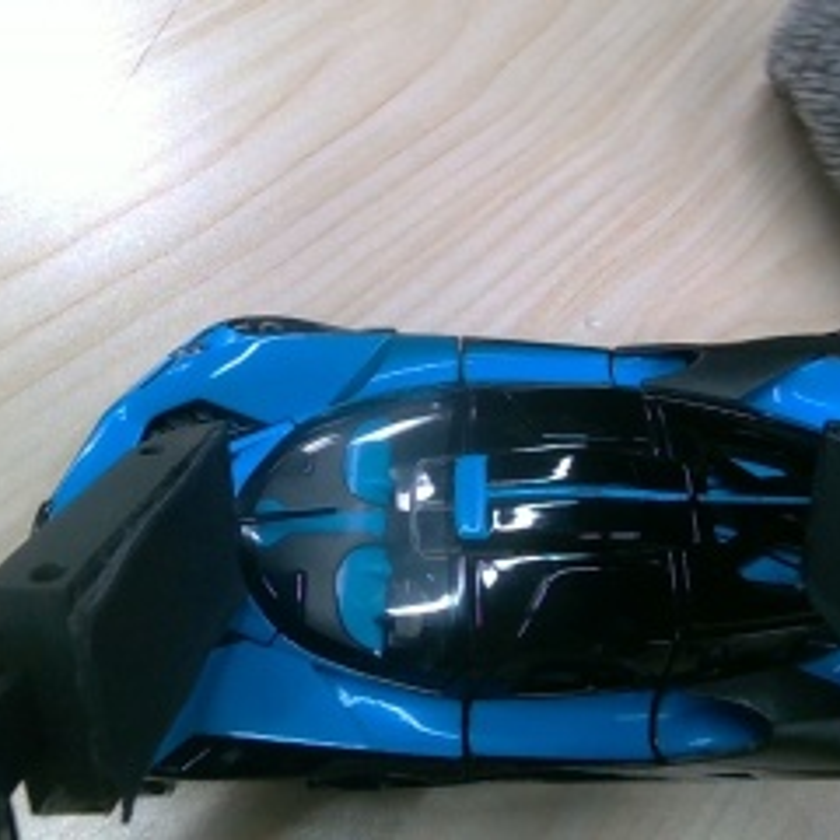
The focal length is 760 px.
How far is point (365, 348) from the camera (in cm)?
11.8
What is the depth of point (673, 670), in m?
0.096
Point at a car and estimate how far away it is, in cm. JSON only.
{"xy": [526, 614], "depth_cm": 9.4}
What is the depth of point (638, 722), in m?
0.096
